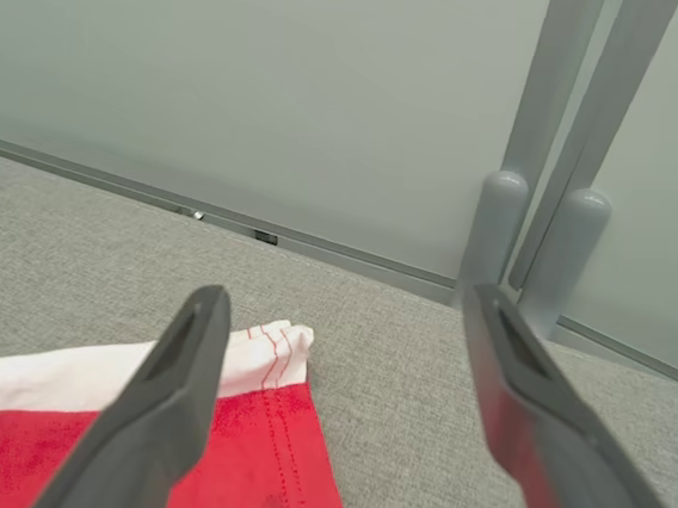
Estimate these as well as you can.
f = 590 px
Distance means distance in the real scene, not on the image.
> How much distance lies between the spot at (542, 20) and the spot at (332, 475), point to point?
13.9 in
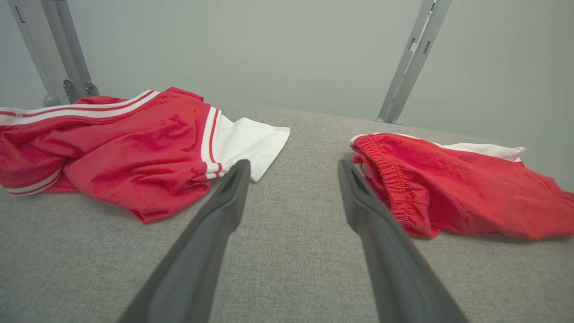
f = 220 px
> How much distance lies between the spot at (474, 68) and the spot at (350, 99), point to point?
15.3 in
